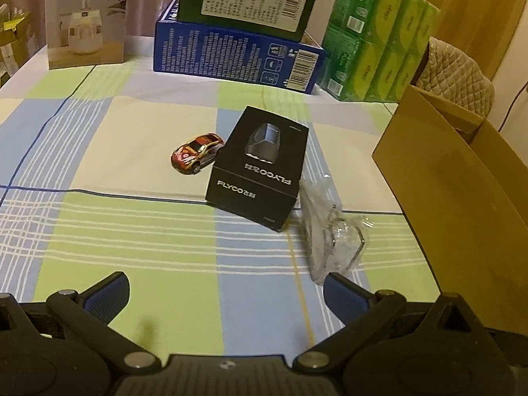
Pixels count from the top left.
From this photo, how wide is the small toy car @ (196, 154)?
a: 2 cm b: 3 cm
b: 3 cm
Which is farther away in this picture, the blue carton @ (187, 48) or the cardboard box @ (479, 215)?
a: the blue carton b: the cardboard box
a: the blue carton
Farther one, the small toy car @ (196, 154) or the black product box @ (255, 174)?
a: the black product box b: the small toy car
b: the small toy car
How far does the blue carton @ (187, 48) sit from the small toy car @ (196, 154)?
a: 23 cm b: 49 cm c: 103 cm d: 220 cm
a: 23 cm
